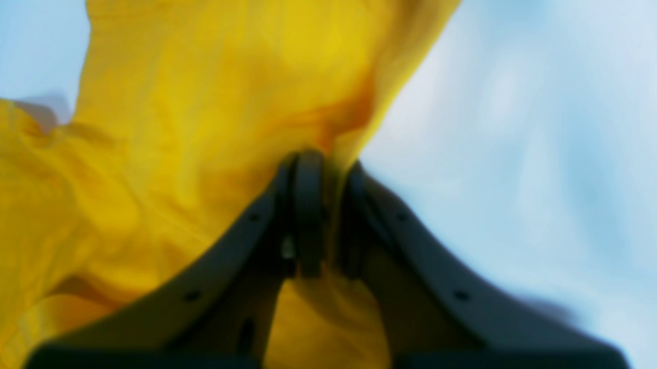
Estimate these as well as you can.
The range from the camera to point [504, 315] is 0.052 metres.
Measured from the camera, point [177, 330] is 0.048 metres away.
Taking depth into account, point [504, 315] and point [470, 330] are 0.008 metres apart.
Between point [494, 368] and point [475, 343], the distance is 0.012 metres.
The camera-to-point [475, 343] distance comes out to 0.047 metres.
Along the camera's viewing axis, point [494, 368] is 0.036 metres out.
